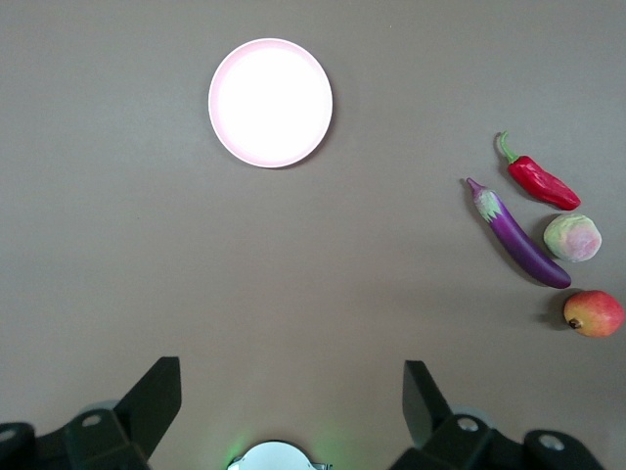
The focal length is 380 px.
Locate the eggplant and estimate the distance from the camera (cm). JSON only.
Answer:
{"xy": [517, 235], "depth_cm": 61.1}

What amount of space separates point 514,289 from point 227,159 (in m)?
0.548

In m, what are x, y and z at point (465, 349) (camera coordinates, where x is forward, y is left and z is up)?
(0.682, -0.269, -0.198)

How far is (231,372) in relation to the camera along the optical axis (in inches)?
27.71

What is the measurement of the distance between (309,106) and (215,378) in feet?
1.695

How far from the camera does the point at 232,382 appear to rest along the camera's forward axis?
707mm

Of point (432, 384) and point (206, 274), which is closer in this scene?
point (432, 384)

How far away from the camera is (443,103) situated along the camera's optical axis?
2.027 ft

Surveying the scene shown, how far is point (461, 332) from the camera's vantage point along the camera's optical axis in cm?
67.7

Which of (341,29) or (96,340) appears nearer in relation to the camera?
(341,29)

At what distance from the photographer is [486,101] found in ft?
2.019

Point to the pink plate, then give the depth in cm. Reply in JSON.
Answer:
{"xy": [270, 104], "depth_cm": 61.9}

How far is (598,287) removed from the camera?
65.8 cm

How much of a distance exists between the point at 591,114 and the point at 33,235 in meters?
0.978

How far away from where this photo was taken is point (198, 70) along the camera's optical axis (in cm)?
62.0

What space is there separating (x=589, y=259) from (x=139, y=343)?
0.819 m

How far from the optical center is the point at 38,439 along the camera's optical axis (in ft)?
0.342

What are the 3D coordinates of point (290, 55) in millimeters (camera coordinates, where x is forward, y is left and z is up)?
(598, 40, 291)

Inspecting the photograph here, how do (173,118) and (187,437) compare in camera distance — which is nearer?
(173,118)
